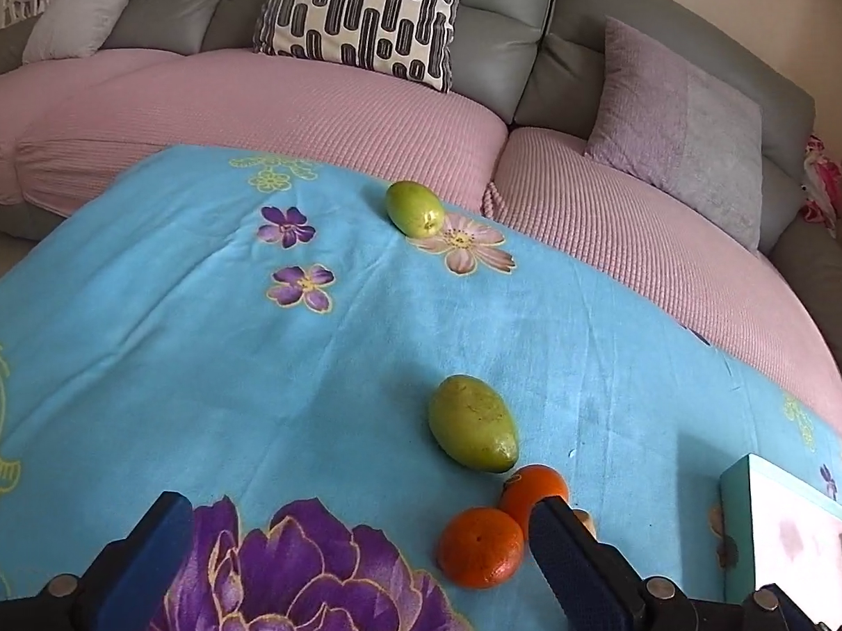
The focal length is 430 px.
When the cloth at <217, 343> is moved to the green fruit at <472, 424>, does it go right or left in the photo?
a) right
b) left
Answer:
a
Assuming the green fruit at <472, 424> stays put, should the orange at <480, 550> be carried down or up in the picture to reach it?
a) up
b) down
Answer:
a
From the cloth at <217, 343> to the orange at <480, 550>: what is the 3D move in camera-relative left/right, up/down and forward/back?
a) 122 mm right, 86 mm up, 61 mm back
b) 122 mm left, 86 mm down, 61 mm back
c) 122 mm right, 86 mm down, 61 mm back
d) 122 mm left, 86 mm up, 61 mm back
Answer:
c
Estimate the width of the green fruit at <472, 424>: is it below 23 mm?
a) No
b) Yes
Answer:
a
